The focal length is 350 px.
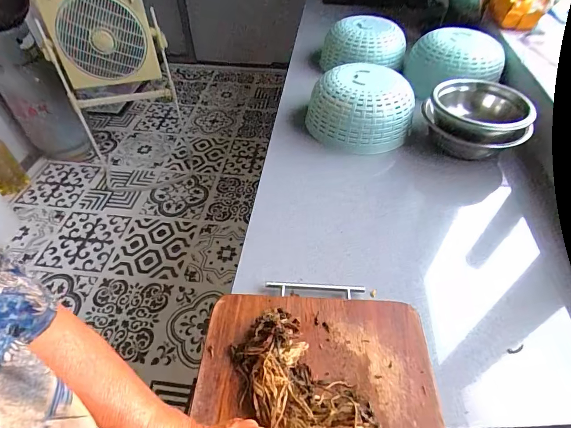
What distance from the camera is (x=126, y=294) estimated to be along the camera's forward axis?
56.49 inches

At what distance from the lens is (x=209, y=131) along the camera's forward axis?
2.286 meters

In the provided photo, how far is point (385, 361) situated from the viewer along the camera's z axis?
428 millimetres

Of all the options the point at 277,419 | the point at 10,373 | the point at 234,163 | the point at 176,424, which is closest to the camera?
the point at 10,373

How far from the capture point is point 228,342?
1.466 ft

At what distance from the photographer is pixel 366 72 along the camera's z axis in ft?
2.480

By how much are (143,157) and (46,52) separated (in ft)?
2.411

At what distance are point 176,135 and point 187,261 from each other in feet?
3.323

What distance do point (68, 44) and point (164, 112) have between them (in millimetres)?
970

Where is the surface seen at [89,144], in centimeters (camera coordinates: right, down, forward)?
(-108.6, -38.5, 194.5)

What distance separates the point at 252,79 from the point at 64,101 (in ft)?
4.689

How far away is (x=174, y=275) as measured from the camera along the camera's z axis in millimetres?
1531

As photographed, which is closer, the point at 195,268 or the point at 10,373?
the point at 10,373

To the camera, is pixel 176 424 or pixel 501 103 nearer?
pixel 176 424

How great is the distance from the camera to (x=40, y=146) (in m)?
1.903

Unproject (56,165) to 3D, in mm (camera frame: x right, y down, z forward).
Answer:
(-1256, -266, 1922)

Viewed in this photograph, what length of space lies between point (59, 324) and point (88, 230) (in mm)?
1600

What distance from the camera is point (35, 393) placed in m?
0.197

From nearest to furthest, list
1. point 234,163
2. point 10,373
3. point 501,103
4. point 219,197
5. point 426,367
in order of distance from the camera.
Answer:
point 10,373 → point 426,367 → point 501,103 → point 219,197 → point 234,163

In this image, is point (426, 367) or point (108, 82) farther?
point (108, 82)

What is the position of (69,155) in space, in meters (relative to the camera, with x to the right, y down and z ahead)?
(-1.210, -0.327, 1.960)

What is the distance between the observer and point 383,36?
0.951 m

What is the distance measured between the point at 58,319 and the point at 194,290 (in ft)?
4.037
